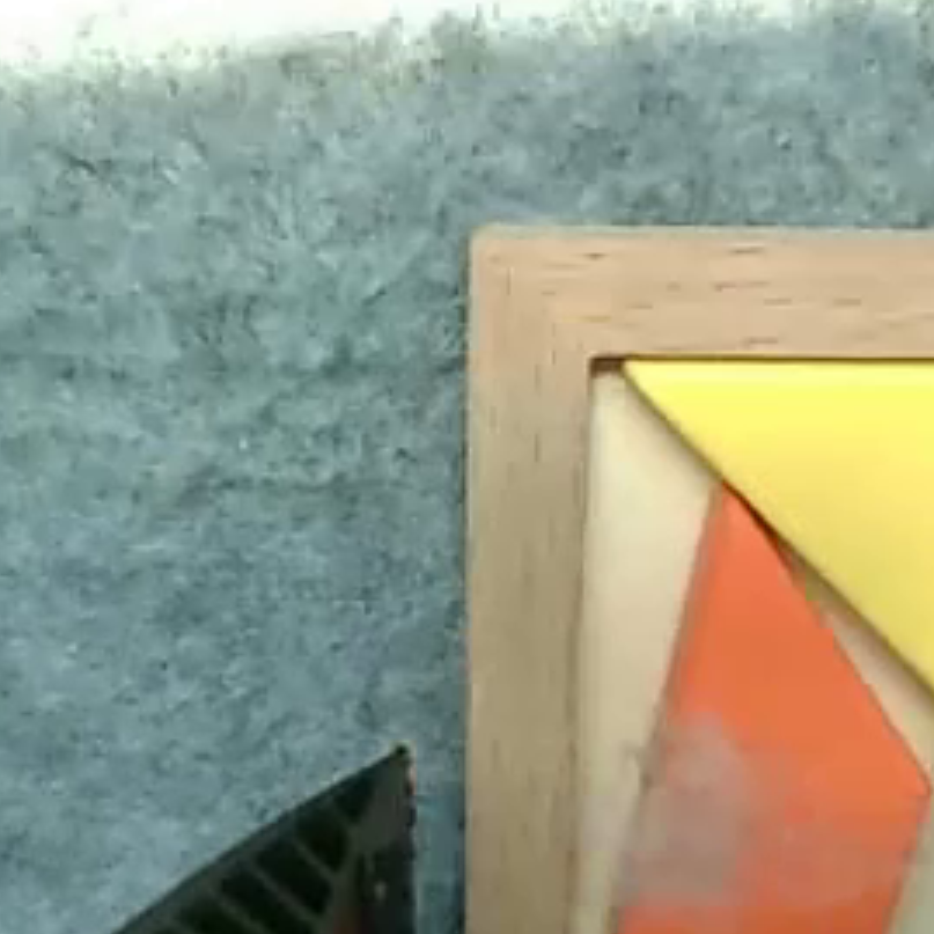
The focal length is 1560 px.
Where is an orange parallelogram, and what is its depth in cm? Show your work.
Position in the image: (776, 817)
Edges: (641, 808), (904, 874)
Apparent size = sqrt((904 - 641)^2 + (874 - 808)^2) = 271 px
Physical size: about 2.5 cm
Distance from the camera = focal length * physical size / apparent size = 1560 * 2.5 / 271 = 14.4 cm
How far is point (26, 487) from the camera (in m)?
0.144
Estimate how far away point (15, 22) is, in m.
0.130
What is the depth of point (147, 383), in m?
0.140
